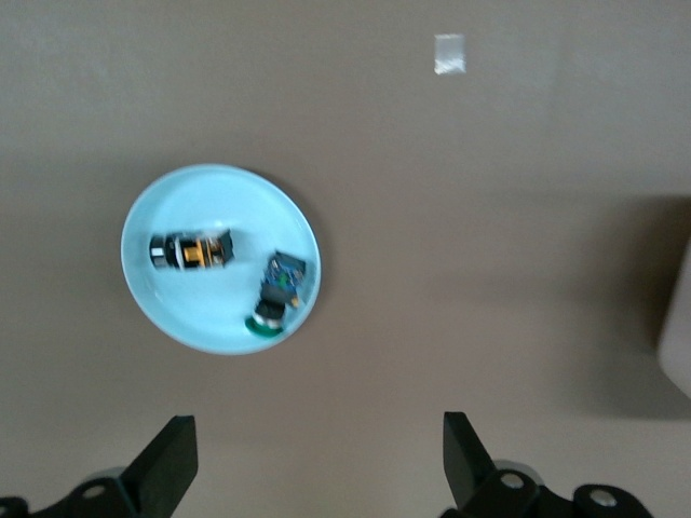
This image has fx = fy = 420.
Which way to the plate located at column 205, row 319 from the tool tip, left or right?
Left, judging by the image.
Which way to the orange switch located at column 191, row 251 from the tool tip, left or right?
Left, judging by the image.
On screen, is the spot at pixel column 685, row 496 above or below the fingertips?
In the picture, the spot at pixel column 685, row 496 is below the fingertips.
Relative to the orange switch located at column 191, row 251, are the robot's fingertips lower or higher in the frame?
In the frame, the robot's fingertips appear lower than the orange switch located at column 191, row 251.
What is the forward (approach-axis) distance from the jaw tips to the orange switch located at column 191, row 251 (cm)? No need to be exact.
About 21 cm.
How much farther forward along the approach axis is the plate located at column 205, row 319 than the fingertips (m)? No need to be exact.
The plate located at column 205, row 319 is 0.26 m ahead.
